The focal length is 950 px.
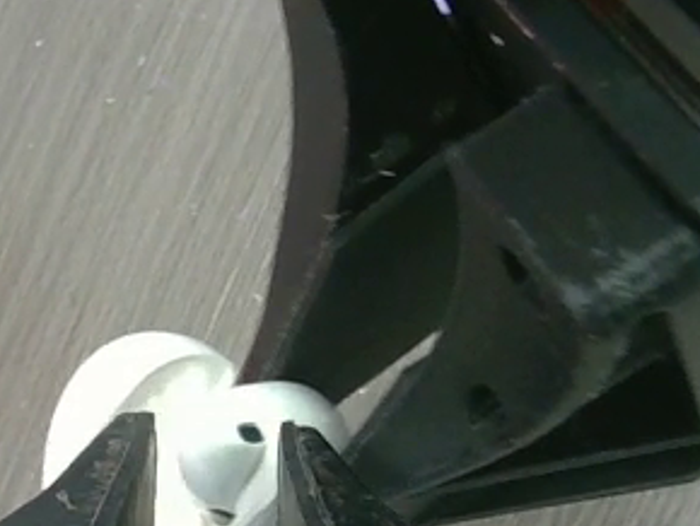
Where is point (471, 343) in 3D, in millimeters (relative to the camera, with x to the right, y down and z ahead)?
(14, 10, 114)

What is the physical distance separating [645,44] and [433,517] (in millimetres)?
94

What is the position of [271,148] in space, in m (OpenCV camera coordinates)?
(-0.031, -0.044, 0.367)

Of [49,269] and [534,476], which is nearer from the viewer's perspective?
[534,476]

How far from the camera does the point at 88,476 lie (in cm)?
10.9

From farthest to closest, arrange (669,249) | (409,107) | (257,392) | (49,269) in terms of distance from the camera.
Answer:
(49,269), (257,392), (409,107), (669,249)

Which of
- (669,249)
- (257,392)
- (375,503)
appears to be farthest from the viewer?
(257,392)

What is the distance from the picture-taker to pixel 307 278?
153mm

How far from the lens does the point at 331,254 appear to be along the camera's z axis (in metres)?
0.15

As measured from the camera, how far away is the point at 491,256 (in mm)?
98

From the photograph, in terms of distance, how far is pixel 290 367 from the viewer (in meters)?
0.17

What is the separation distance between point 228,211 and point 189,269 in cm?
2.7

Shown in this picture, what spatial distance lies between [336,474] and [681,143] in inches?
2.21

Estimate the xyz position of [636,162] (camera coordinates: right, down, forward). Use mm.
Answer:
(24, -8, 84)

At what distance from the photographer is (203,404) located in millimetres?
157

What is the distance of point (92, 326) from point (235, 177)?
86 millimetres

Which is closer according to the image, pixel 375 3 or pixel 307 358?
pixel 375 3

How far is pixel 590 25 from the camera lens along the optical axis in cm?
8.8

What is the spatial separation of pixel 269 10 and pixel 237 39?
1.7 centimetres

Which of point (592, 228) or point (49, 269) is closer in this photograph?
point (592, 228)

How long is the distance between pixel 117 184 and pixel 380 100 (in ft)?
0.94

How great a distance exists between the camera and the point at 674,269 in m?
0.08

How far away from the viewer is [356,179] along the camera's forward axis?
5.39 inches
